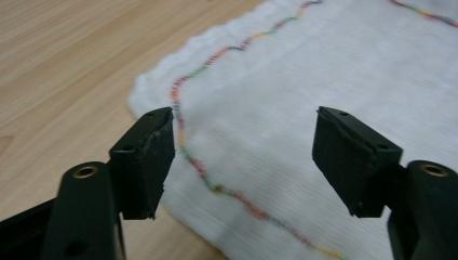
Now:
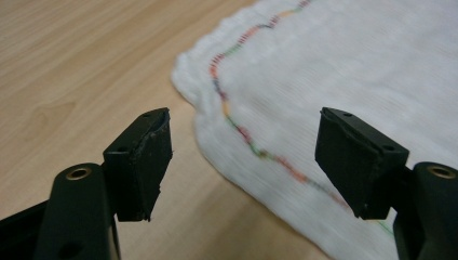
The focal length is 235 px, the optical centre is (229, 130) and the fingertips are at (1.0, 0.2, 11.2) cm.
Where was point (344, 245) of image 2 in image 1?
out of view
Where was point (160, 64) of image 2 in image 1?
[118, 90]
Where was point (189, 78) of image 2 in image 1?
[147, 103]
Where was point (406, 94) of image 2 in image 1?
[381, 126]
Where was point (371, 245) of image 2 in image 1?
out of view
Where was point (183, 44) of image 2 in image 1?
[144, 67]
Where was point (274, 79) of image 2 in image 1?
[240, 108]
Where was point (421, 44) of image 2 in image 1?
[396, 74]
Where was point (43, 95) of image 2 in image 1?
out of view
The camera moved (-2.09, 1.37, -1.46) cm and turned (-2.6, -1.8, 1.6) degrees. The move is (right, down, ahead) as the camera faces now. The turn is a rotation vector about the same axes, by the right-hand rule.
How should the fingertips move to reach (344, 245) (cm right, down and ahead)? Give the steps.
Match in image 1: out of view, so can't triangulate
Depth by eye ≈ 12.0 cm
Right of the camera = (x - centre x) × depth / focal length = (344 - 229) × 12.0 / 235 = 5.9 cm
Down from the camera = (y - centre y) × depth / focal length = (245 - 130) × 12.0 / 235 = 5.9 cm
From the fingertips = (right, down, depth) - fingertips = (5.9, 5.9, 12.0) - (1.0, 0.2, 11.2) = (4.9, 5.7, 0.8) cm
If I closed now, would that point be between the fingertips? no
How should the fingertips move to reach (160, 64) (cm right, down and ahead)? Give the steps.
Match in image 1: (118, 90)
Lens distortion: small
Corrected for the turn = (118, 90) rotated by (2.6, 1.8, -1.6) degrees = (125, 83)
Parallax in x = 125 - 160 = -35 px
Pixels from centre = 125 - 229 = -104 px
Depth = (focal length × move right - pixels from centre × move ahead) / parallax = (235 × (-2.09) - (-104) × (-1.46)) / (-35) = (-491.15 - 151.84) / (-35) = -642.99 / (-35) = 18.4 cm
Right of the camera = (x - centre x) × depth / focal length = (160 - 229) × 18.4 / 235 = -5.4 cm
Down from the camera = (y - centre y) × depth / focal length = (64 - 130) × 18.4 / 235 = -5.2 cm
From the fingertips = (right, down, depth) - fingertips = (-5.4, -5.2, 18.4) - (1.0, 0.2, 11.2) = (-6.4, -5.4, 7.2) cm
If I closed now, would that point be between the fingertips? no
